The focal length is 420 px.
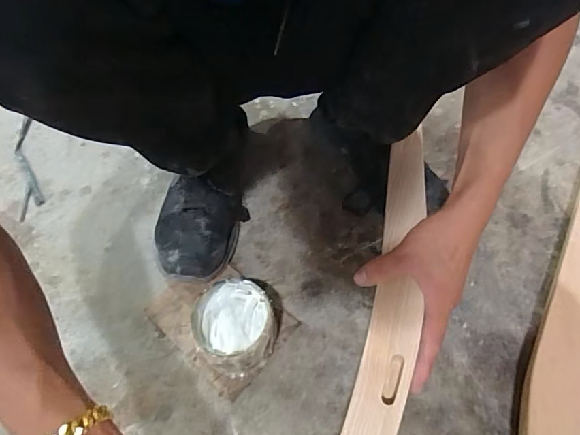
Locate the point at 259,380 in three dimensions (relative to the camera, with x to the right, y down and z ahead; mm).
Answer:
(-31, 163, 425)

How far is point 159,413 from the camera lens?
1.369 ft

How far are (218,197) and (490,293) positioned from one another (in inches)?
12.75

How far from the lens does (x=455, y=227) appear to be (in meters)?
0.351

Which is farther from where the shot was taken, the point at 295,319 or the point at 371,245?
the point at 371,245

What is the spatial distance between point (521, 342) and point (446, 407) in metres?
0.106

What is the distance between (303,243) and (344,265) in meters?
0.057

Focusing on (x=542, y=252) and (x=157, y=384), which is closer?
(x=157, y=384)

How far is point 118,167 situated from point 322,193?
0.964ft

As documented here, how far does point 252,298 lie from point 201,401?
0.365 ft

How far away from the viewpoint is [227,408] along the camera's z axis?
41.1 cm

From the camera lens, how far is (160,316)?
46.4 cm

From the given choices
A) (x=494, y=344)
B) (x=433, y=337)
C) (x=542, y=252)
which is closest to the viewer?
(x=433, y=337)

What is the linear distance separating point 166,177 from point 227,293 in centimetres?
21.6

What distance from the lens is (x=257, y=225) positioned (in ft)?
1.749

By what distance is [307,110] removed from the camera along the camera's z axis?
25.46 inches

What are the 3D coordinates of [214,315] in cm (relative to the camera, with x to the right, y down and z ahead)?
(-7.8, 10.0, 43.1)

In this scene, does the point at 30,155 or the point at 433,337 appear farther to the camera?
the point at 30,155

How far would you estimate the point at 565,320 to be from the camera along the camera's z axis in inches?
15.35

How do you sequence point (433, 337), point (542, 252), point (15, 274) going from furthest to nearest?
point (542, 252) → point (433, 337) → point (15, 274)

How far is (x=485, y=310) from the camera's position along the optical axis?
449mm

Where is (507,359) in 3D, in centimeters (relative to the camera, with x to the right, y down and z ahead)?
(21.6, 14.1, 42.0)

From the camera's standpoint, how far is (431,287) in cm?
35.3
